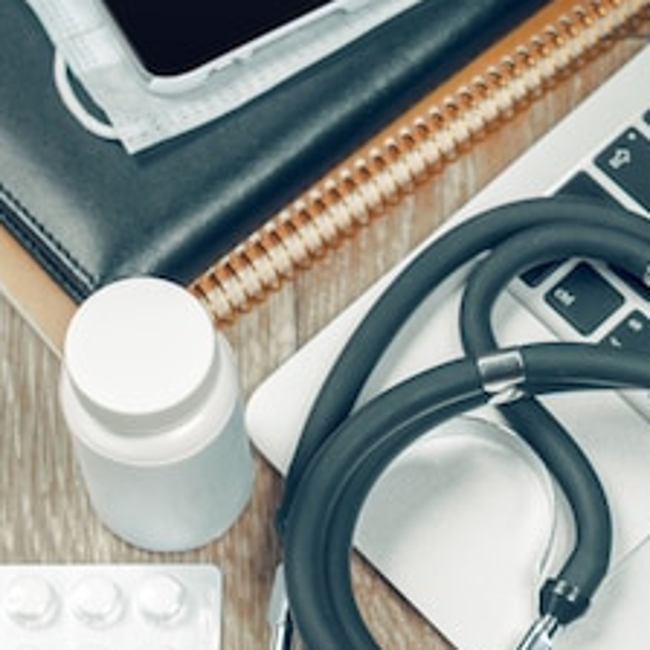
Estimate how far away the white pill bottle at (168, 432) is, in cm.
68.3
